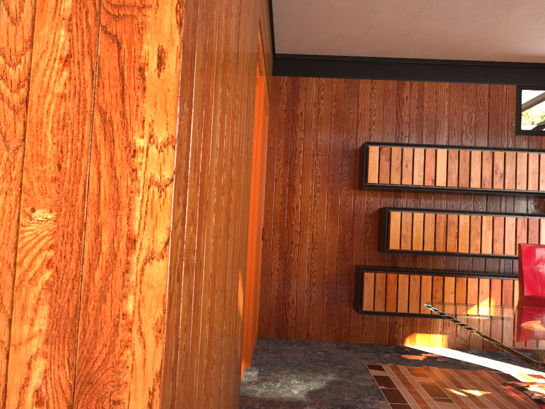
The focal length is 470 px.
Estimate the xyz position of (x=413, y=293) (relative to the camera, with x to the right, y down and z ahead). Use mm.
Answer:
(1162, 729, 3882)

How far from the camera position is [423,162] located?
397 cm

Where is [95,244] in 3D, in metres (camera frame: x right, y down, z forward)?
(-0.31, 0.07, 0.83)

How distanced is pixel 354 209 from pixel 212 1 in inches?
130

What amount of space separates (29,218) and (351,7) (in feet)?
10.1

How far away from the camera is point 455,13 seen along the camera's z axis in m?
3.39

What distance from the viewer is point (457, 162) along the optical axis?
12.9 feet

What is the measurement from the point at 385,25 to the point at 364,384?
2623 millimetres

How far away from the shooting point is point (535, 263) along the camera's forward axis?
3.13 metres

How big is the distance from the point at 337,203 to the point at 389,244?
610 mm

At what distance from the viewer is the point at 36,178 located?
84cm

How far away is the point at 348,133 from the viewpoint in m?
4.29

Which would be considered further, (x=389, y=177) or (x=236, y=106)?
(x=389, y=177)

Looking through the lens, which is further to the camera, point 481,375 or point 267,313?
point 267,313

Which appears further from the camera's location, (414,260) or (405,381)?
(414,260)

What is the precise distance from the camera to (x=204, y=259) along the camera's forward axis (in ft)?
3.84

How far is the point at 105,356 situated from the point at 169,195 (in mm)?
299

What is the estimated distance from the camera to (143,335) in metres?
0.82

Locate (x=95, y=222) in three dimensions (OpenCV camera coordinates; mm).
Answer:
(-313, 31, 832)

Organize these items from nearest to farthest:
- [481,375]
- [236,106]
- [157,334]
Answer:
[157,334] < [236,106] < [481,375]

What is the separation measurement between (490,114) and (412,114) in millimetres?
700

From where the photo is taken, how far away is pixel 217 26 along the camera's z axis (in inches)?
47.9

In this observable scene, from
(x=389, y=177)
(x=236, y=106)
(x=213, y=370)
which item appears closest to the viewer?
(x=213, y=370)
